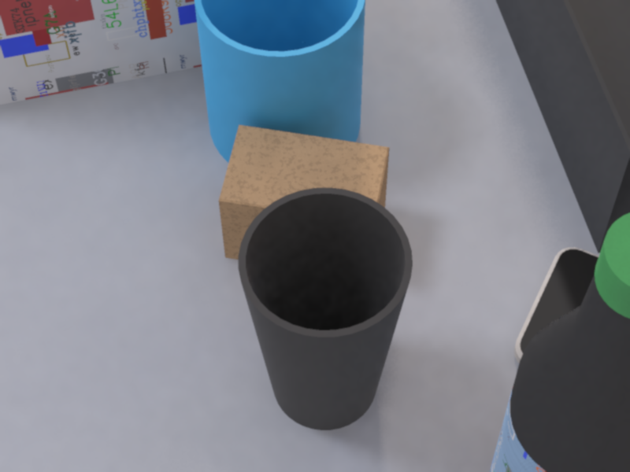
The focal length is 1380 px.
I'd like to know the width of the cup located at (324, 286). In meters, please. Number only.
0.067
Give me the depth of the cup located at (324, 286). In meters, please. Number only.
0.623
